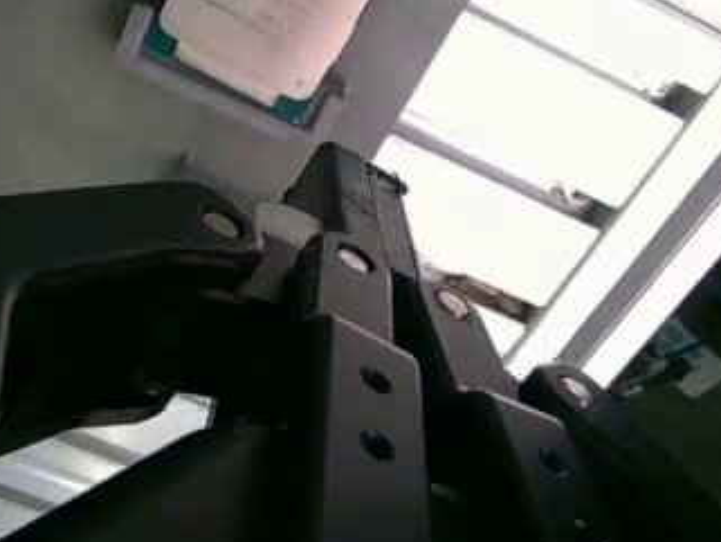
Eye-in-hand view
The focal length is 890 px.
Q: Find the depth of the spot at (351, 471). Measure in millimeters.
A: 78 mm
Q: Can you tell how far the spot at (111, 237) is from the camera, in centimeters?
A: 10 cm
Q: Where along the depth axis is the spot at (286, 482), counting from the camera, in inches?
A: 3 in
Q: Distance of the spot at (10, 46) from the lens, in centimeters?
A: 23 cm
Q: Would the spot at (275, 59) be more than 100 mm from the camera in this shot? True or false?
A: true
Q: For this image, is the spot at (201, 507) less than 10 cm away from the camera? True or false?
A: true
